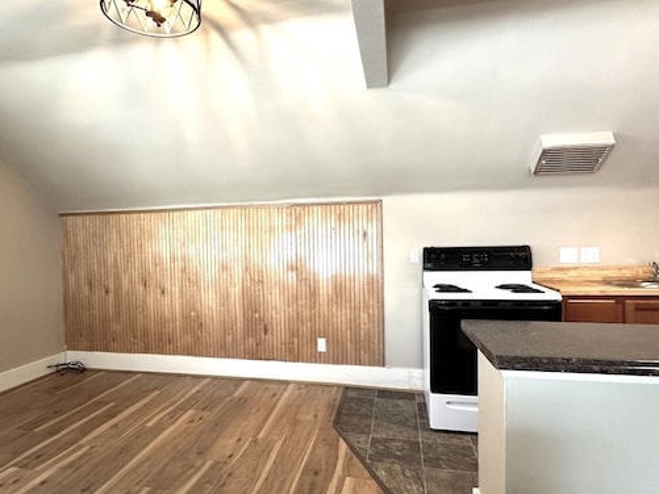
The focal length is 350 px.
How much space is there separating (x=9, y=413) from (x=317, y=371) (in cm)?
250

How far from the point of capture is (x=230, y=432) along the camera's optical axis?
91.3 inches

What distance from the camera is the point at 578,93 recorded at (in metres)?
2.29

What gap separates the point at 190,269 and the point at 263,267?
0.79 metres

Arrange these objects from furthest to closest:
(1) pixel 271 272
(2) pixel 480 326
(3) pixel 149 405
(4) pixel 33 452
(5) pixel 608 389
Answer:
(1) pixel 271 272 > (3) pixel 149 405 > (4) pixel 33 452 > (2) pixel 480 326 > (5) pixel 608 389

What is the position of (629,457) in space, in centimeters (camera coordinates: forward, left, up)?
(110, -87, -62)

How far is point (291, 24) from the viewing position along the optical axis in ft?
6.37

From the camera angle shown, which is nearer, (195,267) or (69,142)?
(69,142)

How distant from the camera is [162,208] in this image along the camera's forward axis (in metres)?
3.49

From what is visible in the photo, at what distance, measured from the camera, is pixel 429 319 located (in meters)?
2.48

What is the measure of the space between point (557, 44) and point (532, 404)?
6.22 feet

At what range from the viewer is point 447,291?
2.65 meters

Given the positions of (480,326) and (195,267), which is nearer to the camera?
(480,326)

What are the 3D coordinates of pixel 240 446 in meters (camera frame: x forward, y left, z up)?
(2.16, 0.58, -1.27)

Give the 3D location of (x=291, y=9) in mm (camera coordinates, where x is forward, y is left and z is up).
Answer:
(1836, 206, 1212)

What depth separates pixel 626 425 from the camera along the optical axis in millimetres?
1091

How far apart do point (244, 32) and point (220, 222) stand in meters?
1.82

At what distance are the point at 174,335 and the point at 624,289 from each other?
365cm

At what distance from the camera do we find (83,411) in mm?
2561

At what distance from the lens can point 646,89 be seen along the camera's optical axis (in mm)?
2278

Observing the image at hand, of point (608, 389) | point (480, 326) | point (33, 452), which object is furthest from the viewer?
point (33, 452)

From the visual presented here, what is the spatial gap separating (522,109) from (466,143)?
0.38 metres

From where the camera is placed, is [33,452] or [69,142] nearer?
[33,452]
